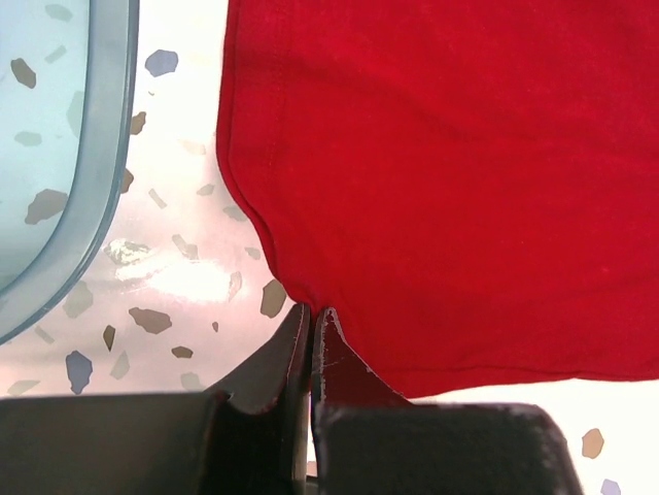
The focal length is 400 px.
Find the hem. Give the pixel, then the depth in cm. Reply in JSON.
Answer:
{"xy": [317, 296], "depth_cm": 20.0}

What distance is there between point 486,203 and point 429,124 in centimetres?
5.1

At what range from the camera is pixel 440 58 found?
0.660 ft

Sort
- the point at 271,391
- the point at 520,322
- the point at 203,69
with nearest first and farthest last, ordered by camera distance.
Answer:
the point at 271,391
the point at 203,69
the point at 520,322

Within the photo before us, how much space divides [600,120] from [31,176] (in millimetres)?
289

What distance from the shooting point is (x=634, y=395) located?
0.761 feet

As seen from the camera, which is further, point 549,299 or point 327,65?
point 549,299

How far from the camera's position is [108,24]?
0.18m

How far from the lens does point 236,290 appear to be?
0.20 meters

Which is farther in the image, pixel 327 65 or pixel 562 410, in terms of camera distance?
pixel 562 410

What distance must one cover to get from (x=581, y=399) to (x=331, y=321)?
186 millimetres

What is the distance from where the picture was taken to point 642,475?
0.775 feet

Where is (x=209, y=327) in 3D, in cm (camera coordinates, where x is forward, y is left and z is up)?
(20.2, 6.4, -3.8)

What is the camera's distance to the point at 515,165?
8.28 inches

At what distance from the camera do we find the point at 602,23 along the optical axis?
0.684 ft

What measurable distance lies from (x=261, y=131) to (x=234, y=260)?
0.06 meters

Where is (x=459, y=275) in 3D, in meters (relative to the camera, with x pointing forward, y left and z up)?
(0.210, -0.065, -0.013)

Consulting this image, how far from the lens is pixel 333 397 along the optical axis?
73 mm
